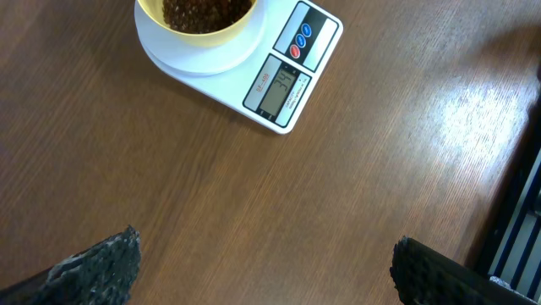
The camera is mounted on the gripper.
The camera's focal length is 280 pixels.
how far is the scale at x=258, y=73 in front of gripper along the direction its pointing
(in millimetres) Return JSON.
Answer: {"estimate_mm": 242}
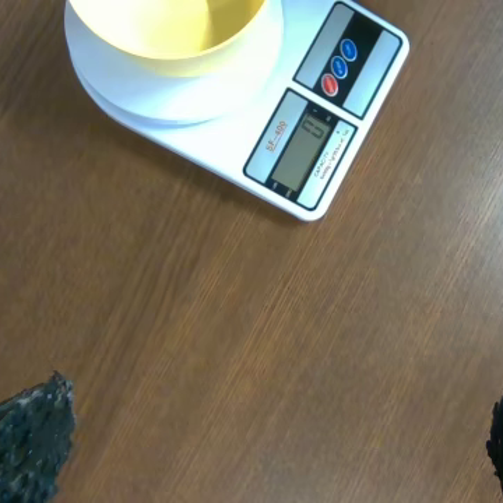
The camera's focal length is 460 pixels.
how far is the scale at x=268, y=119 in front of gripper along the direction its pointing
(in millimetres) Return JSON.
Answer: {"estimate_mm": 243}
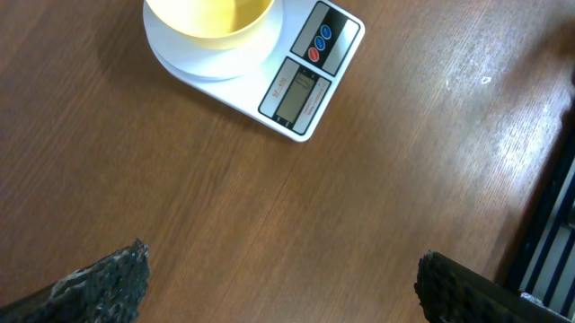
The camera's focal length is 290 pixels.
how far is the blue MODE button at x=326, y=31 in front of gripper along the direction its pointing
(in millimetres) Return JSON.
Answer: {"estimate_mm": 273}
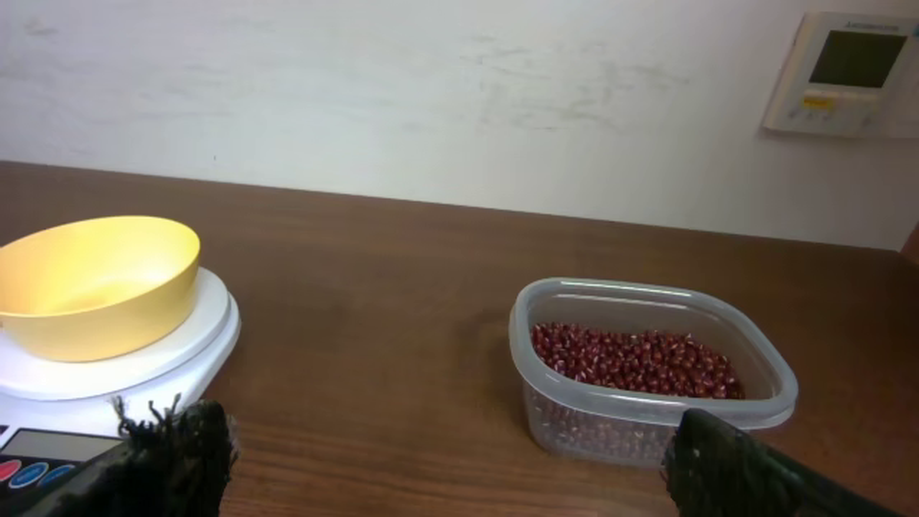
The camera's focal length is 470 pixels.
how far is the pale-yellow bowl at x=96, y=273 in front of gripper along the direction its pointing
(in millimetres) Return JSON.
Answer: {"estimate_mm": 227}
